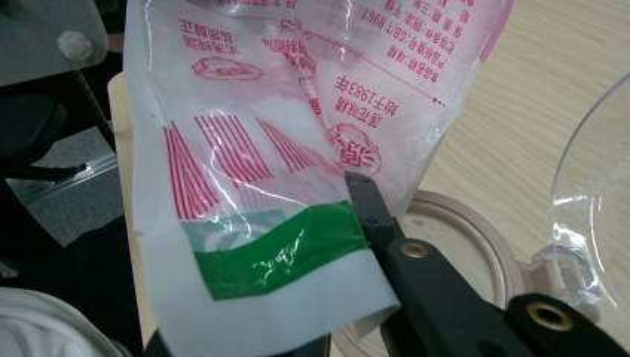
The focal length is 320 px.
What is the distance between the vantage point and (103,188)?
4.291 ft

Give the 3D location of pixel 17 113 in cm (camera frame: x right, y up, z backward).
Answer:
(-30.3, 6.6, -32.7)

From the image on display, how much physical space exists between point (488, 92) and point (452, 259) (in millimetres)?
220

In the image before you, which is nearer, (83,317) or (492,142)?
(492,142)

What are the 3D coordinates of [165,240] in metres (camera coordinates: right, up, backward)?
(-0.031, -0.013, -0.068)

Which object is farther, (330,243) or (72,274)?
(72,274)

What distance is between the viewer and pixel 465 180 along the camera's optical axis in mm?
253

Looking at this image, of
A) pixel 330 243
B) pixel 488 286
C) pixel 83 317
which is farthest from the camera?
pixel 83 317

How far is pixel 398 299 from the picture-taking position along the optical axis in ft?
0.218

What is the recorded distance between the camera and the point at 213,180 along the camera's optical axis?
7.9 cm

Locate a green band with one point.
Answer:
(275, 249)

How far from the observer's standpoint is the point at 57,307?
0.304 metres

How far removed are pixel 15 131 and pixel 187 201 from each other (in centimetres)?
35.8

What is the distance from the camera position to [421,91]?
12.4 centimetres

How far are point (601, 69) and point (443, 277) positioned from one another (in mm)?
355

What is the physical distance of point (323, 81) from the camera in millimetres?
128

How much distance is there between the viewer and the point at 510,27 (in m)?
0.358
